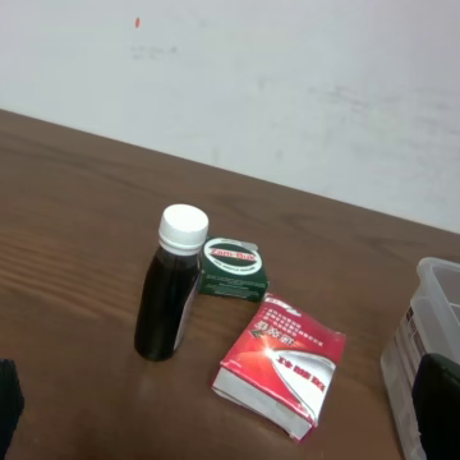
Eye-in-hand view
1. Horizontal position check: is the red box at (274, 378) right or left of the bottle in the image?
right
2. Looking at the photo, should the gripper move up or down to decrease its distance from the red box at (274, 378)?
down
3. In the image, to move the bottle to the red box at (274, 378), is the direction down or up?
down
